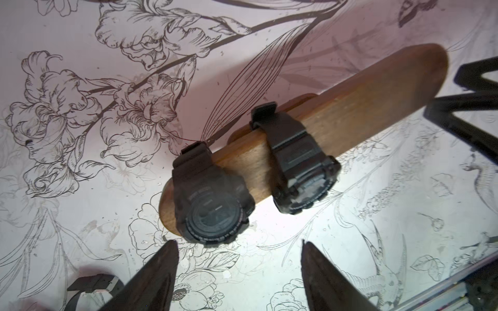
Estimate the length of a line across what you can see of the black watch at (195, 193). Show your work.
Real size: about 5.8 cm
Opposite edges: (172, 171), (238, 233)
Apparent size = sqrt((238 - 172)^2 + (233 - 171)^2) = 91 px
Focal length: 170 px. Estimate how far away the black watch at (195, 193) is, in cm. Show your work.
Depth = focal length * real size / apparent size = 170 * 5.8 / 91 = 10.8 cm
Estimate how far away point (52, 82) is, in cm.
17.8
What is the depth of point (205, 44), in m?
0.192
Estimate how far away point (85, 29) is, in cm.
17.6
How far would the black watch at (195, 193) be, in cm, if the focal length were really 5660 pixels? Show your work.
Depth = focal length * real size / apparent size = 5660 * 5.8 / 91 = 360.7 cm
